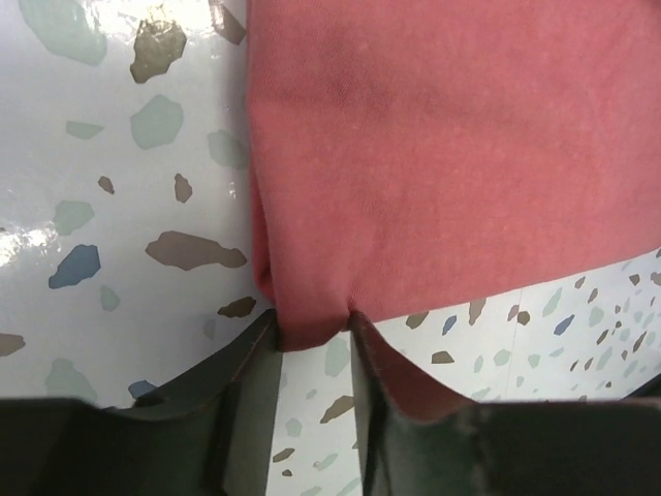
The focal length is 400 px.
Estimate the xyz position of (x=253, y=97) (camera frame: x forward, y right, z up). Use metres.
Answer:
(0.112, -0.023, 0.043)

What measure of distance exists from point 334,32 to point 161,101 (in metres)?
0.051

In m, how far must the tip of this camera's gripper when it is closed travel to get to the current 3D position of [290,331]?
0.017

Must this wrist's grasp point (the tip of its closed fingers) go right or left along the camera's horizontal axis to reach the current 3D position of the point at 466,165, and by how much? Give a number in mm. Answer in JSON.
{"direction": "right", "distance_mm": 57}

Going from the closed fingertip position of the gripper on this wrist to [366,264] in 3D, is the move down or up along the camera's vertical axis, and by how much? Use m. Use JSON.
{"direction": "up", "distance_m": 0.020}

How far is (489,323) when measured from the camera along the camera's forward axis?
220 millimetres

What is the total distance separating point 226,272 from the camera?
0.136m

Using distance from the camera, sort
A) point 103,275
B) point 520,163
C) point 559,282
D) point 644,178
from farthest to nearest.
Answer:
point 559,282 > point 644,178 > point 520,163 > point 103,275

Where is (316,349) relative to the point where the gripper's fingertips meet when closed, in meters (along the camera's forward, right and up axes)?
(0.019, 0.000, -0.016)

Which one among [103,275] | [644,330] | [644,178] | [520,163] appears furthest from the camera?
[644,330]

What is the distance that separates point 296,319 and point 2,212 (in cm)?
8.5

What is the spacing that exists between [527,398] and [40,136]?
29.5cm

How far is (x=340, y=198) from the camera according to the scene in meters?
0.132

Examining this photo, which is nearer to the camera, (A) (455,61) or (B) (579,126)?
(A) (455,61)

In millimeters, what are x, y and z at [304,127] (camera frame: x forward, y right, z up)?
(119, -10, 37)

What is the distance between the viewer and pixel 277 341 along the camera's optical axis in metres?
0.127

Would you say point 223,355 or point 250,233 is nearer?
point 223,355

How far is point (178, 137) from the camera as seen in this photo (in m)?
0.115

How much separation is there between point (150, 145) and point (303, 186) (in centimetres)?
4.5

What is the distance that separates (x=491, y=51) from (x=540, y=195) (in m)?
0.066

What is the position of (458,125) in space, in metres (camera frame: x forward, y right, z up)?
(0.143, 0.043, 0.045)

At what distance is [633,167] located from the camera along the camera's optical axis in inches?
7.87

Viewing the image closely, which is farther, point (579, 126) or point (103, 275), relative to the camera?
point (579, 126)

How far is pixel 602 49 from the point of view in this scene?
16.6 cm

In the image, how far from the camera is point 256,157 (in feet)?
0.386

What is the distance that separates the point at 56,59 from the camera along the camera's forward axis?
9.6 cm

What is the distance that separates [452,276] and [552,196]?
2.33 inches
